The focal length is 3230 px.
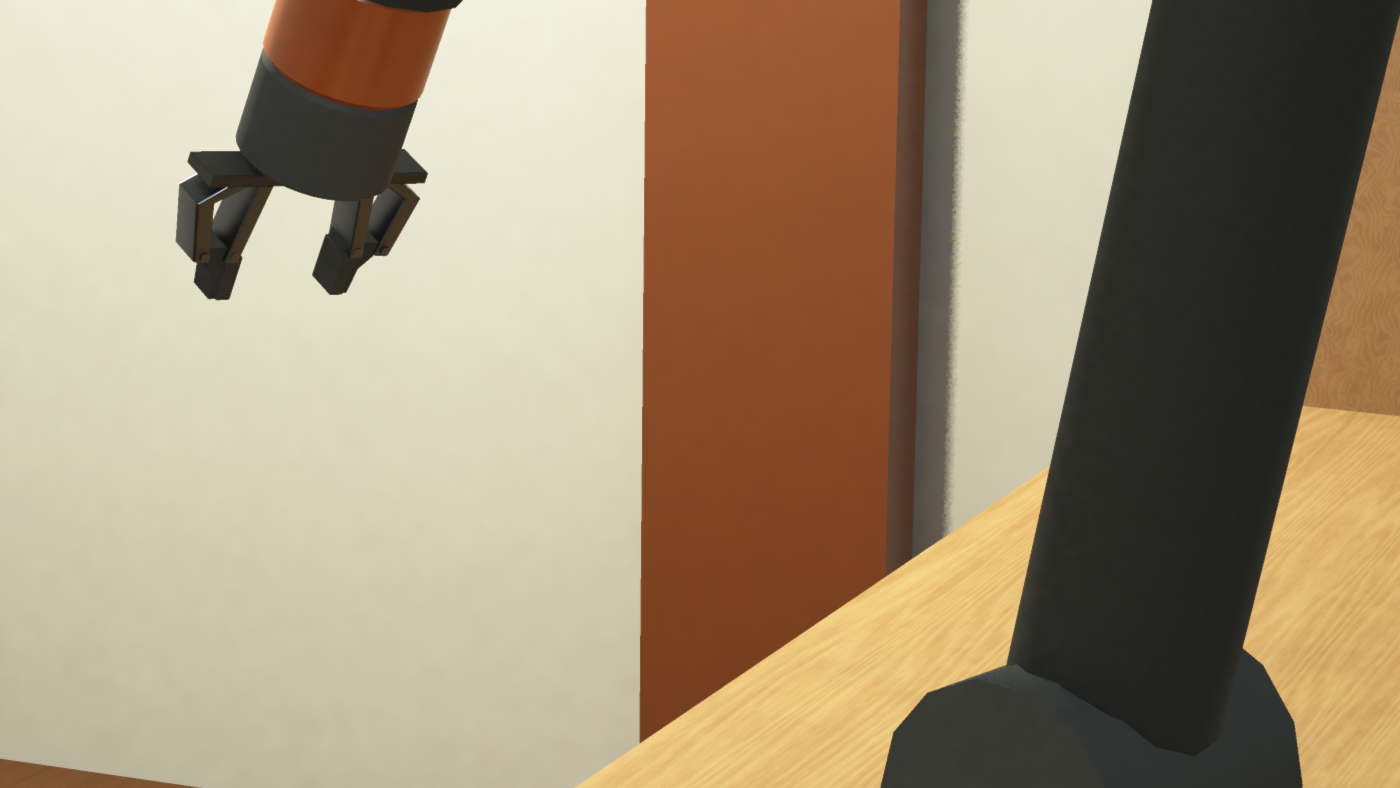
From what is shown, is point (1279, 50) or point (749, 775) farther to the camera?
point (749, 775)

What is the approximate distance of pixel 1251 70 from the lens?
3.331 ft

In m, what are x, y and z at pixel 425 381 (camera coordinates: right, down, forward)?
(-0.335, -0.015, 3.942)

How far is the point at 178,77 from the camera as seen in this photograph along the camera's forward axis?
3.97m

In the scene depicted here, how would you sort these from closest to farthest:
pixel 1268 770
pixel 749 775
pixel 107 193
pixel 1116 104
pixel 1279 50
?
pixel 1279 50, pixel 1268 770, pixel 749 775, pixel 1116 104, pixel 107 193

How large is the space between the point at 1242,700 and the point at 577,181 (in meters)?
2.72

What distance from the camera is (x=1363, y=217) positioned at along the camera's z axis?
237.4 cm

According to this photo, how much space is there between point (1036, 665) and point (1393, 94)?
1.34m

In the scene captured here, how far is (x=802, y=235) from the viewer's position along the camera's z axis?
11.911 ft

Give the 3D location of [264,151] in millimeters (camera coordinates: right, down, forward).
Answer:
(-182, -102, 1354)

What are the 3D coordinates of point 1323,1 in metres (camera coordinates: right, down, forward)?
(0.194, -0.122, 1.006)

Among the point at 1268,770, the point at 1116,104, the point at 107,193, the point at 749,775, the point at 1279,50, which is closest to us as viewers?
the point at 1279,50

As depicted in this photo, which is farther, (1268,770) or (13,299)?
(13,299)

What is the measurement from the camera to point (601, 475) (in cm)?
388.6

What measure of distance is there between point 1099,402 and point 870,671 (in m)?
0.72

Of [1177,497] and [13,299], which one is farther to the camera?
[13,299]

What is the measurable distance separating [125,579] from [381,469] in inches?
16.05

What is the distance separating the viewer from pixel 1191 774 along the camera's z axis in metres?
1.10

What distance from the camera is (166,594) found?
413.3 cm

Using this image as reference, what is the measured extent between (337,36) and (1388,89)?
3.994ft

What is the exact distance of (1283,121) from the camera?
3.346 ft

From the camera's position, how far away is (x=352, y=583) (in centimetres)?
403.6
